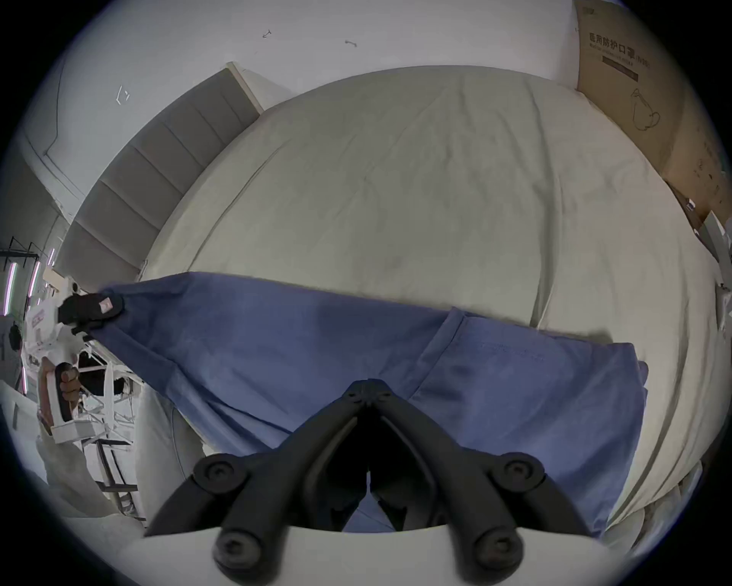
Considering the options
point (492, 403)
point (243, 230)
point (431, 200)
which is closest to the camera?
point (492, 403)

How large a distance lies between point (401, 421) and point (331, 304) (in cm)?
12.8

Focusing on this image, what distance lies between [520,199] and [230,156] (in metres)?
0.781

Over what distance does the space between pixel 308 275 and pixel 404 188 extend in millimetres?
136

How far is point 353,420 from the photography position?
0.234 ft

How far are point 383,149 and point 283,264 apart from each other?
207 millimetres

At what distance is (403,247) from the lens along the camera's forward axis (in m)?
0.184

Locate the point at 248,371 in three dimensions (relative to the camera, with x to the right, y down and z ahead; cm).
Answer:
(-12.5, 8.3, 20.1)

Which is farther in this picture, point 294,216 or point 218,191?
point 218,191

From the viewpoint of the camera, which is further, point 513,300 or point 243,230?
point 243,230

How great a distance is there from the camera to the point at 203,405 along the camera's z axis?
0.584ft

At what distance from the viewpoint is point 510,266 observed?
149mm

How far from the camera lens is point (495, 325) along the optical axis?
0.442ft

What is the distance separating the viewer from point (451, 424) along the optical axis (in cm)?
12.0

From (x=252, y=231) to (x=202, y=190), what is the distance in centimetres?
44.2

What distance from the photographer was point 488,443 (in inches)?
4.14

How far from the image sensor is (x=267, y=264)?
0.751ft

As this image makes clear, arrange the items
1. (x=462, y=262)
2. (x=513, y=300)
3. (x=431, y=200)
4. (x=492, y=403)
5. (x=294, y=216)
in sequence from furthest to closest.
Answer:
(x=294, y=216) → (x=431, y=200) → (x=462, y=262) → (x=513, y=300) → (x=492, y=403)

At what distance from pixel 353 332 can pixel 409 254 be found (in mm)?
80

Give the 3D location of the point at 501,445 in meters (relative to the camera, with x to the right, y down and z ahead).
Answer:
(0.089, 0.100, 0.101)

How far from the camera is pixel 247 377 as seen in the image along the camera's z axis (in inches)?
7.79

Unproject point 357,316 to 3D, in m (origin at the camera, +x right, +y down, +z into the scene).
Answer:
(-0.007, 0.018, 0.171)

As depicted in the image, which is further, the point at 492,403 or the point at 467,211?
the point at 467,211
